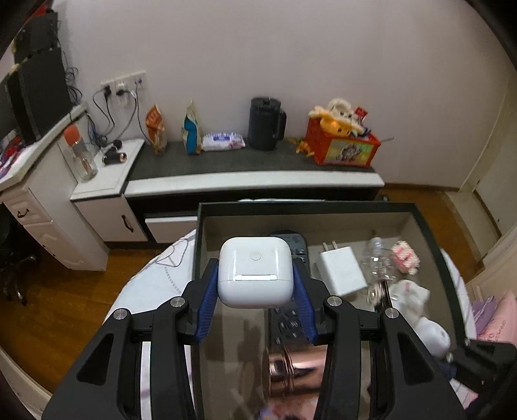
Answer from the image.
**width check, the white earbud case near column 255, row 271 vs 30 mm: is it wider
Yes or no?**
Yes

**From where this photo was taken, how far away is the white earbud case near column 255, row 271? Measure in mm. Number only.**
100

